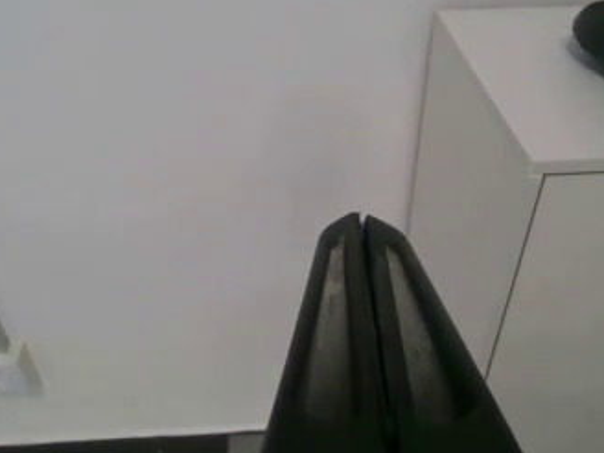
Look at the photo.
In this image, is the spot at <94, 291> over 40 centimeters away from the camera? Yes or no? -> yes
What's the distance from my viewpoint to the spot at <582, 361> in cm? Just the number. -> 47.3
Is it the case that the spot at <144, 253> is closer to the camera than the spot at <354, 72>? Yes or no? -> no
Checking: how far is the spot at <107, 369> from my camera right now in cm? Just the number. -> 84.7
